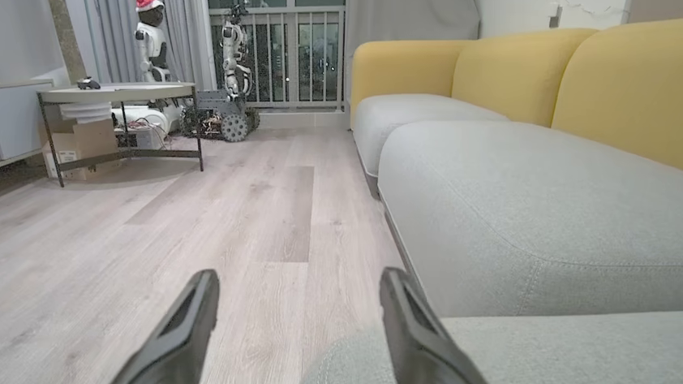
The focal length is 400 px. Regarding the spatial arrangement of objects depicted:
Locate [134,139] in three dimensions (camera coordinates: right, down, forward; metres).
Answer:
(-1.406, -0.359, 2.661)

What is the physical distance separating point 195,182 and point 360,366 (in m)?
1.881

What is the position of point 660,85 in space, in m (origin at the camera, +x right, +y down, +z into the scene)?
(0.802, -0.266, 1.119)

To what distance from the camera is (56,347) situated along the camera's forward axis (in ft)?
2.687

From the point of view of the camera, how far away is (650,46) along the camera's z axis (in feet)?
3.873

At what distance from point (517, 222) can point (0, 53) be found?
2.825m

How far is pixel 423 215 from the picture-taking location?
3.114 ft

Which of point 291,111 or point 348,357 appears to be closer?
point 348,357

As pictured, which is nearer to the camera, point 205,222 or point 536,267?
point 536,267

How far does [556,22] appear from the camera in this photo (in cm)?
223.6

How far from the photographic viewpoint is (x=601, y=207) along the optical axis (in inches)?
27.04

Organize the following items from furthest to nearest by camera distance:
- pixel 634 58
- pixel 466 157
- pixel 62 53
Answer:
pixel 62 53 → pixel 634 58 → pixel 466 157

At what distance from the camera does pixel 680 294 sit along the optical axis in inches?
21.47

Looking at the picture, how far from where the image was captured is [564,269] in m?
0.555

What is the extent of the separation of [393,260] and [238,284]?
485mm

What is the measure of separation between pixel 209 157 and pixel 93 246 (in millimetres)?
1359

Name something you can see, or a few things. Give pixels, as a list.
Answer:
- low table (119,100)

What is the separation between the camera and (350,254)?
1302mm
